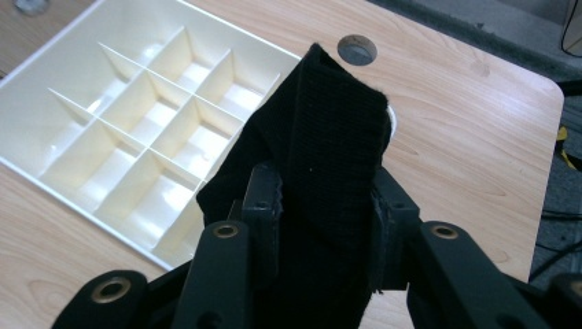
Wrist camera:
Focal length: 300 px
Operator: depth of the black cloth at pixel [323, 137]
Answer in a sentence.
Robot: The distance from the camera to the black cloth at pixel [323, 137] comes out to 0.08 m.
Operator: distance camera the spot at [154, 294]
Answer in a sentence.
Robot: The distance from the camera to the spot at [154, 294] comes out to 0.06 m.
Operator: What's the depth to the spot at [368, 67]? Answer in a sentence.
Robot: The distance between the lens and the spot at [368, 67] is 0.36 m.
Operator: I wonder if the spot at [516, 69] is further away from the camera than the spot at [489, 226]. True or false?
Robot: True.
